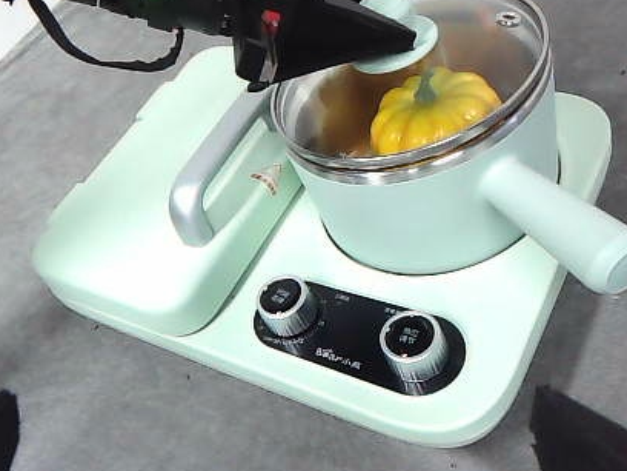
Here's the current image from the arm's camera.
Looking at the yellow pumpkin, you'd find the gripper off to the left in this shot.
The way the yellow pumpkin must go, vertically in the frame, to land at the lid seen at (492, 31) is up.
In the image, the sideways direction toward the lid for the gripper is right.
